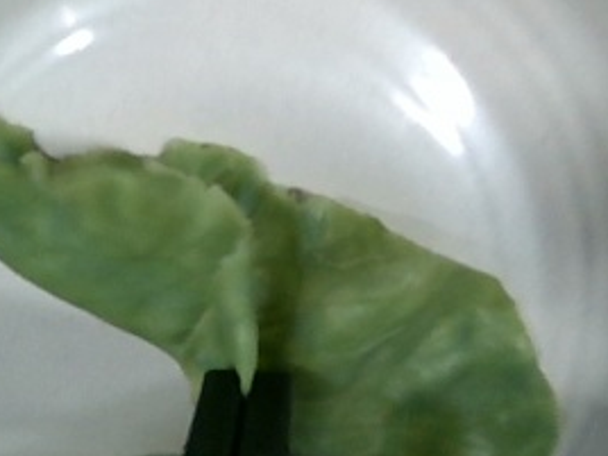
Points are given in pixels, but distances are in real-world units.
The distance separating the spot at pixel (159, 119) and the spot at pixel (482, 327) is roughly 7.3 cm.
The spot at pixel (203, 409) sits 14.9 cm from the camera.
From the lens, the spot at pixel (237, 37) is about 16.7 cm away.
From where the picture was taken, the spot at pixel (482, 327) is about 16.9 cm away.
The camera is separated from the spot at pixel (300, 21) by 16.6 cm.
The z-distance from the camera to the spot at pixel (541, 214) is 17.7 cm.
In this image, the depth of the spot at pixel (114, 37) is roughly 16.5 cm.
